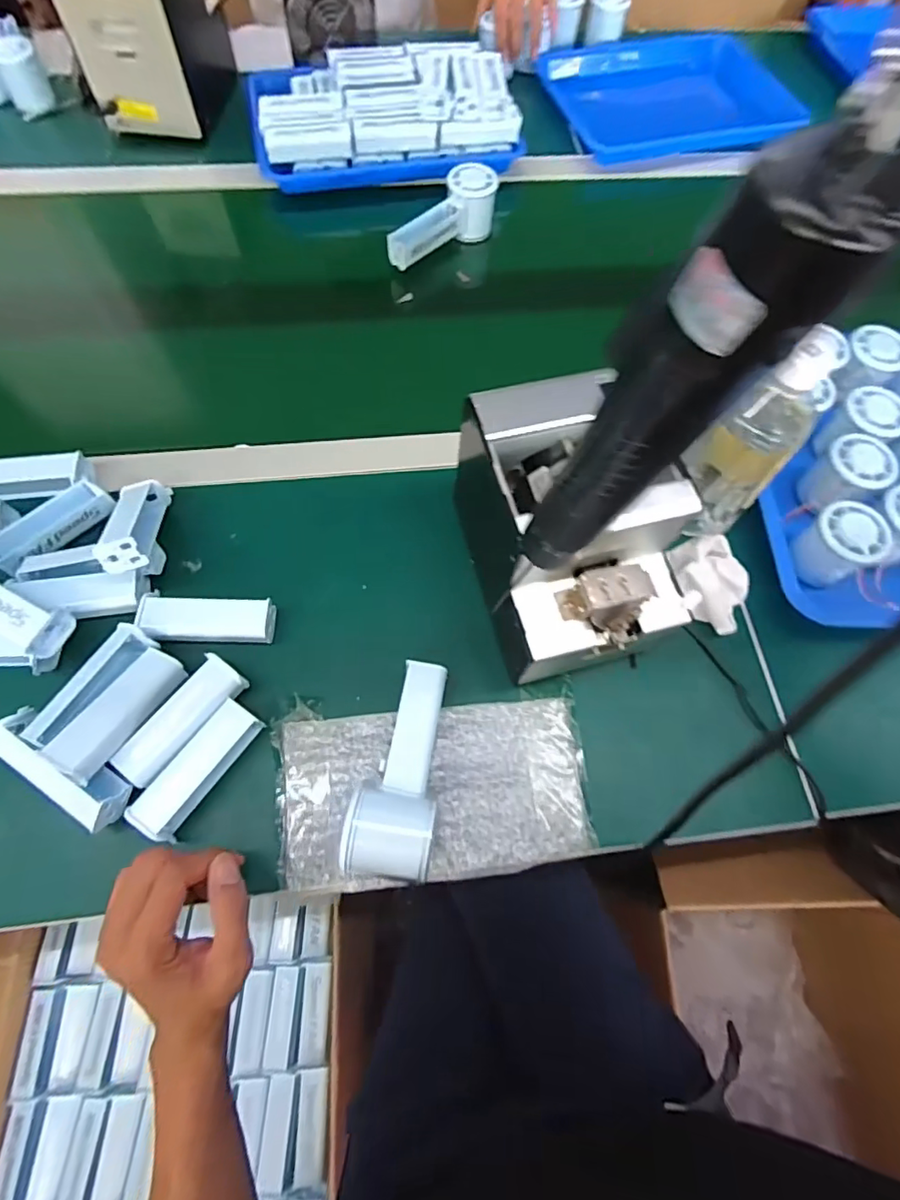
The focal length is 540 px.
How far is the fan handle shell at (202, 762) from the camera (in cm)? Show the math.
Endpoints: (246, 709), (143, 836)
Real size ≈ 12.2 cm
Apparent size = √((246 − 143)² + (836 − 709)²) = 164 px
Depth = focal length × real size / apparent size = 540 × 12.2 / 164 = 40.2 cm
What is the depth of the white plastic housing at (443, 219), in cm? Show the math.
Endpoints: (494, 170), (396, 270)
Real size ≈ 16.1 cm
Apparent size = √((494 − 396)² + (270 − 170)²) = 140 px
Depth = focal length × real size / apparent size = 540 × 16.1 / 140 = 62.1 cm
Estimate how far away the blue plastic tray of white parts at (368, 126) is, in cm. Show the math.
Endpoints: (253, 137), (518, 107)
Real size ≈ 34.0 cm
Apparent size = √((518 − 253)² + (137 − 107)²) = 267 px
Depth = focal length × real size / apparent size = 540 × 34.0 / 267 = 68.8 cm
